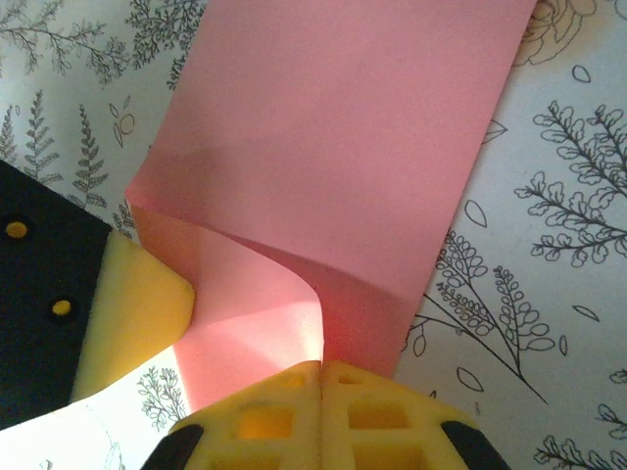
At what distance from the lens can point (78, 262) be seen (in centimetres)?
7.6

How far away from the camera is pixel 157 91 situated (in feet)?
0.43

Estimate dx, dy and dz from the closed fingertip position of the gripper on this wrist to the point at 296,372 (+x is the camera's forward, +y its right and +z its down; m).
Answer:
(-0.010, -0.006, -0.005)

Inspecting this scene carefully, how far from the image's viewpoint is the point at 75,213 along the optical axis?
0.08 m

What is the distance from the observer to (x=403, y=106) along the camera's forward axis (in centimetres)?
9.6

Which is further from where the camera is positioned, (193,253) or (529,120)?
(193,253)

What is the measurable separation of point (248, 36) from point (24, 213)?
8.2 cm

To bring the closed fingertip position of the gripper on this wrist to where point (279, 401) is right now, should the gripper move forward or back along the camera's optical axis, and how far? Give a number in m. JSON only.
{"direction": "back", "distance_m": 0.022}

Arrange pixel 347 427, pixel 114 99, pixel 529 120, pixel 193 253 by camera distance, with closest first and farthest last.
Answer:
pixel 347 427
pixel 529 120
pixel 193 253
pixel 114 99

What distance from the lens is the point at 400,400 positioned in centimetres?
7.0

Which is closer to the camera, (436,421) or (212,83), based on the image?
(436,421)

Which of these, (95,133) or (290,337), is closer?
(290,337)

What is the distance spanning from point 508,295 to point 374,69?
0.07 m

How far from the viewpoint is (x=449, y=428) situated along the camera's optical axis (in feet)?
0.20

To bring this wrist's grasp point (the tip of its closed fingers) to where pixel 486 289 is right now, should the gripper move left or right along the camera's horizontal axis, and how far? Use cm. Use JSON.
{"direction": "right", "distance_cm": 3.6}

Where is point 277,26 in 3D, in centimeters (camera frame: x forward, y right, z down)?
(11.4, -1.2, -6.3)

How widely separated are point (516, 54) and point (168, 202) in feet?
0.34

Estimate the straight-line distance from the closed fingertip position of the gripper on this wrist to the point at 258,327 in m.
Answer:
0.02

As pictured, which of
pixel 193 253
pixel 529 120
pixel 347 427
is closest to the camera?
pixel 347 427

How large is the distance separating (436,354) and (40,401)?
8.1cm

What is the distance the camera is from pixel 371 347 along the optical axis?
0.09 m

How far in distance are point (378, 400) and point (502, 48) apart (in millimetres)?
83

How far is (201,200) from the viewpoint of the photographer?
0.384ft

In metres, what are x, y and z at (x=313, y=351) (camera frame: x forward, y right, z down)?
(0.097, -0.001, 0.029)

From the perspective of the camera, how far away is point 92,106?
14.3 cm

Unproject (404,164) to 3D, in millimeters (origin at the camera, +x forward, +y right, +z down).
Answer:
(94, 22, -17)

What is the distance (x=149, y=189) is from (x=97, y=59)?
63 millimetres
